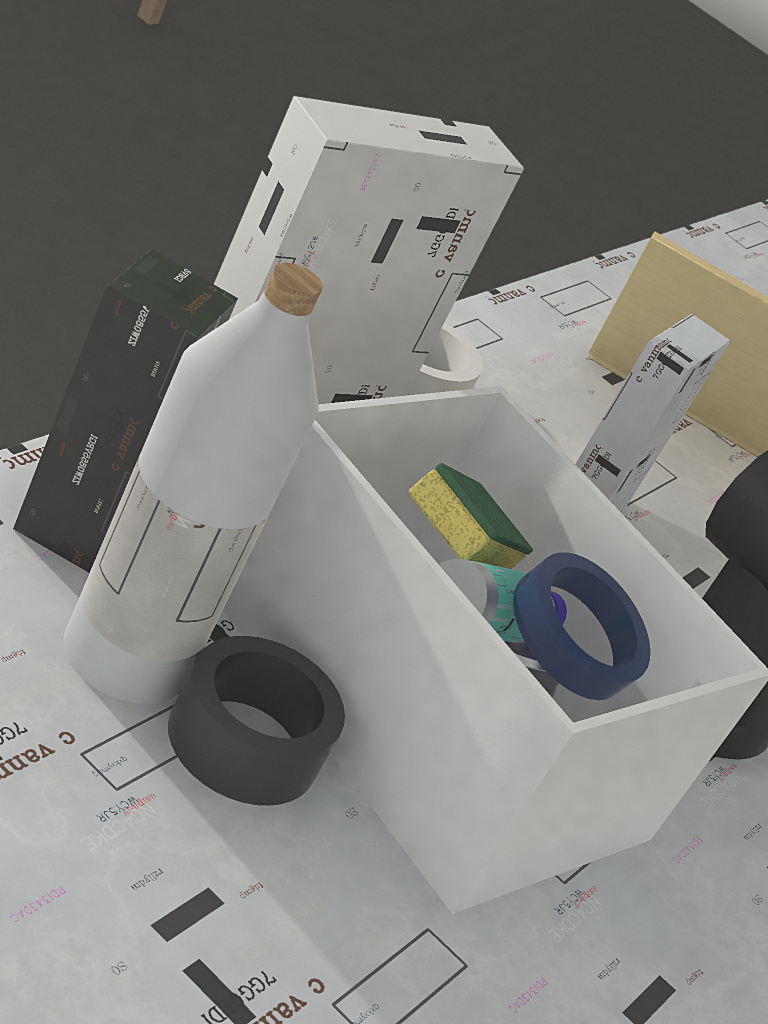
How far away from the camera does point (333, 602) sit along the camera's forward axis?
1216 millimetres

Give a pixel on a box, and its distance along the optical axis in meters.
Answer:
(115,402), 1.202 meters

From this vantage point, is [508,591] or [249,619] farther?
[249,619]

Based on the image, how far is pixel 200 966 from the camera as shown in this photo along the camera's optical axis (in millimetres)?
1053

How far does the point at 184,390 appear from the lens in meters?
1.077

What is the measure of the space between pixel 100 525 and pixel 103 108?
259.2 cm

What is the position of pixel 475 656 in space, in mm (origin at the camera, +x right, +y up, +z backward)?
(56, -88, -1125)

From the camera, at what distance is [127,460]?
1.221 meters

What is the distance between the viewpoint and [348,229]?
1364 mm

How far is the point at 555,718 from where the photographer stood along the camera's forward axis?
1083 mm

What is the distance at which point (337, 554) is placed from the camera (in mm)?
1208

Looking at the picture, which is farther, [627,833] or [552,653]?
[627,833]

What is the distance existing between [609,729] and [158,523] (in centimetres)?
29.9

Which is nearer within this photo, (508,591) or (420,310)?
(508,591)

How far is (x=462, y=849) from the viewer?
1153mm

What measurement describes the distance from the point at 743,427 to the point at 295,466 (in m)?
0.700

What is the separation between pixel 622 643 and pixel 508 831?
0.177 m

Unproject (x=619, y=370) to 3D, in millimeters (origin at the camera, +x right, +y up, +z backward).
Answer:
(234, 140, -1826)
